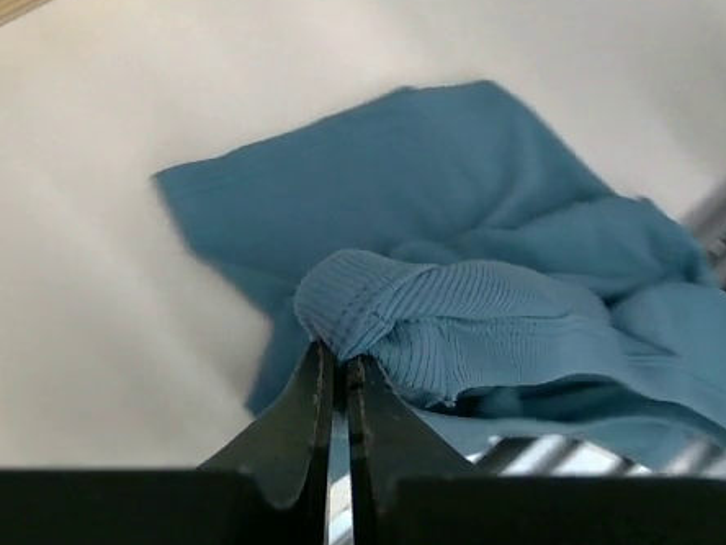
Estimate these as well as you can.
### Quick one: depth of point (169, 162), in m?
0.340 meters

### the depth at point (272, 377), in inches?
12.7 inches

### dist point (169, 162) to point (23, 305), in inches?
4.1 inches

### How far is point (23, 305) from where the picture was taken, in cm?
31.3 centimeters

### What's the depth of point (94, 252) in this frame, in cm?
32.4 centimeters

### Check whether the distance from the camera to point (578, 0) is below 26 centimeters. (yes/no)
no

